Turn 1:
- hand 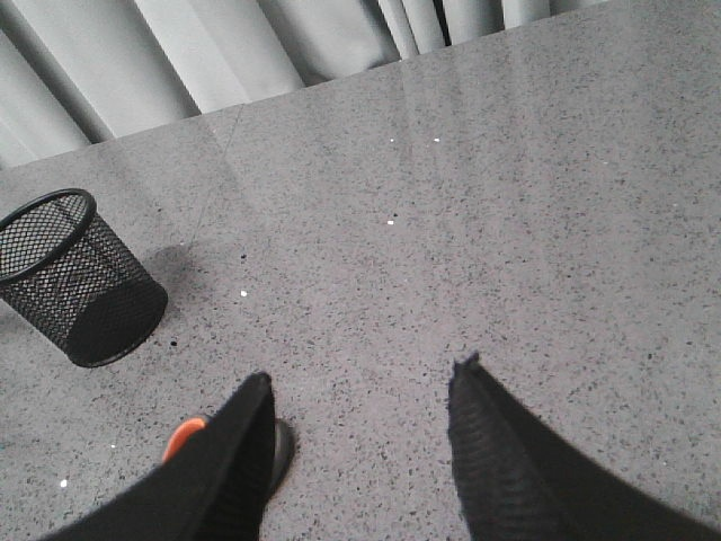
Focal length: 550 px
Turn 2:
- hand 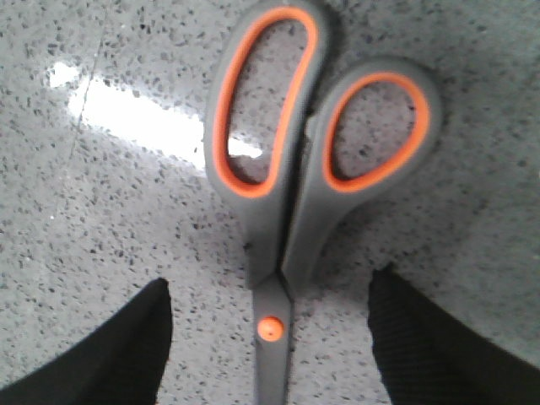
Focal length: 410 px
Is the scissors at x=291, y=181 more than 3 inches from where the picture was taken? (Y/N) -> Y
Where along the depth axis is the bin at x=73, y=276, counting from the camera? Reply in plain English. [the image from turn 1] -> Its depth is about 13.8 inches.
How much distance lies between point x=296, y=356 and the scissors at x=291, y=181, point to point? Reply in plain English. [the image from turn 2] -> Roughly 3.0 inches.
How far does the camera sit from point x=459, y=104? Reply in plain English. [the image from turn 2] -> Roughly 5.7 inches.
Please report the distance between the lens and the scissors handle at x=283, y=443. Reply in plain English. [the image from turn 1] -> I'd say 11.8 inches.
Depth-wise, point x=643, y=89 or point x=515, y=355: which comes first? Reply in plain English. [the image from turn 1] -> Point x=515, y=355 is the nearer one.
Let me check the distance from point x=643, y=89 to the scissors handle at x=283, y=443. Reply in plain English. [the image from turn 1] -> Estimated: 14.1 inches.
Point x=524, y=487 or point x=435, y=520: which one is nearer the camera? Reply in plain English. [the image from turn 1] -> Point x=524, y=487 sits closer.
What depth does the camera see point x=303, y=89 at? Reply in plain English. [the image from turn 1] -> 23.9 inches, roughly.
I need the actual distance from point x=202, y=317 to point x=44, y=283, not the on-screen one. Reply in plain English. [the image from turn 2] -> Around 2.6 inches.
